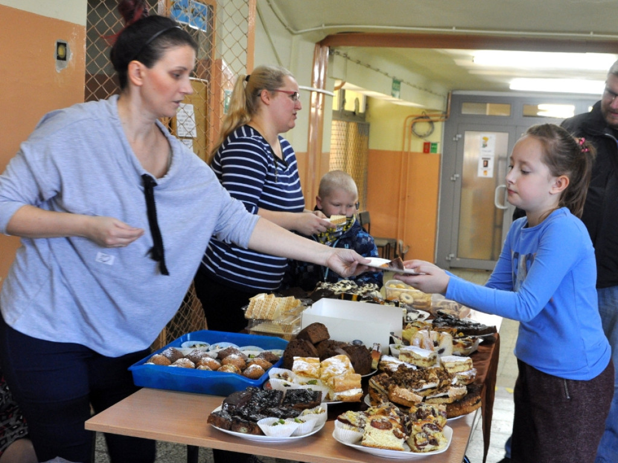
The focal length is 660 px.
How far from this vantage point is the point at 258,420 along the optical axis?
1550 millimetres

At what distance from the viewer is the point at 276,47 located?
5133 mm

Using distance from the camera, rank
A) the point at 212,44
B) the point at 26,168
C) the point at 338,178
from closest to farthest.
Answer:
the point at 26,168, the point at 338,178, the point at 212,44

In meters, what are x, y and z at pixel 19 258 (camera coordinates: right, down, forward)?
(-0.76, 0.07, 1.74)

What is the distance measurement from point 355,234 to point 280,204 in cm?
74

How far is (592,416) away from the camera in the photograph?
7.03ft

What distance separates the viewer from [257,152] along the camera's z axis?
2572 mm

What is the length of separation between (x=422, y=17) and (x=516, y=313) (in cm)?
377

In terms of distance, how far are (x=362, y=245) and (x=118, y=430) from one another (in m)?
1.87

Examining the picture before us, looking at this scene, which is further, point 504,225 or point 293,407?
point 504,225

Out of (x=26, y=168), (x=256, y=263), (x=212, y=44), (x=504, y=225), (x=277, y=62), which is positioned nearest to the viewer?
(x=26, y=168)

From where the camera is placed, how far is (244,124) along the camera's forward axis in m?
2.71

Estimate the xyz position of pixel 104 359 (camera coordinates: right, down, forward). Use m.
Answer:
(-0.56, 0.35, 1.82)

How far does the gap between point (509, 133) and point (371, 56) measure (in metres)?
4.63

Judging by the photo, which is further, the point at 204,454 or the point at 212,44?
the point at 212,44

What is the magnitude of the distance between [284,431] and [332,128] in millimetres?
7122

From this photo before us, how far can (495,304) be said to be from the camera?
2020mm

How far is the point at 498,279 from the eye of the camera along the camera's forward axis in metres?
2.49

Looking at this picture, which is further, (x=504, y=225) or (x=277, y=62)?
(x=504, y=225)

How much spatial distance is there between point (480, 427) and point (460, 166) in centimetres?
775

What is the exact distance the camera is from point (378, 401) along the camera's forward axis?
5.75 feet

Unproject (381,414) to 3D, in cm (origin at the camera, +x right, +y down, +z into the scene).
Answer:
(18, 45, 162)

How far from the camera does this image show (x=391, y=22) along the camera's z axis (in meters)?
5.39
